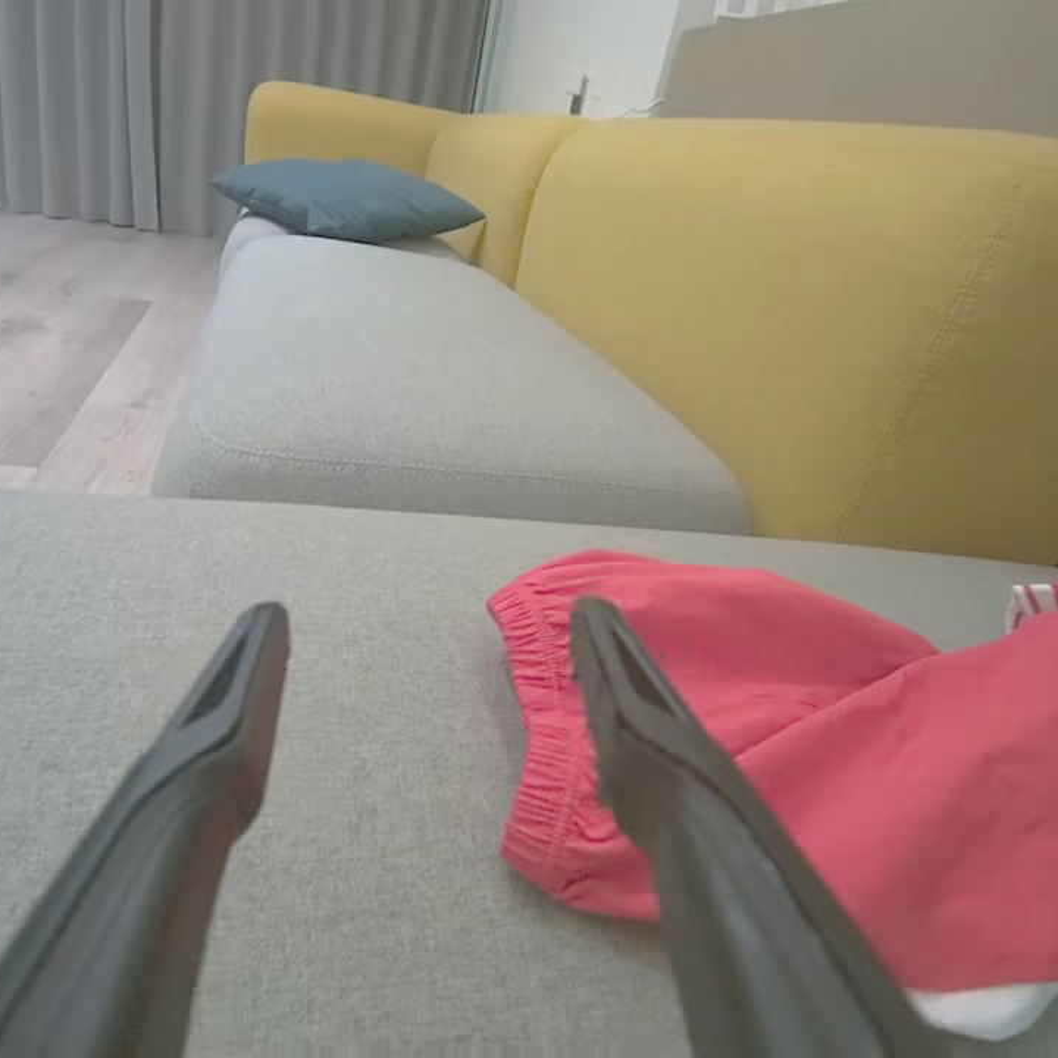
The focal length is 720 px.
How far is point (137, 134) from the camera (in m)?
3.163
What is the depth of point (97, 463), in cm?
124.0
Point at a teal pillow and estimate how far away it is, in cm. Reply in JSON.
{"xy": [356, 200], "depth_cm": 156.8}
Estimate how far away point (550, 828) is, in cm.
21.0
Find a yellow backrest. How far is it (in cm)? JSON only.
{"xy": [898, 299], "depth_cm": 61.0}
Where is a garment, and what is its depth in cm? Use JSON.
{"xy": [963, 781], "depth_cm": 22.6}
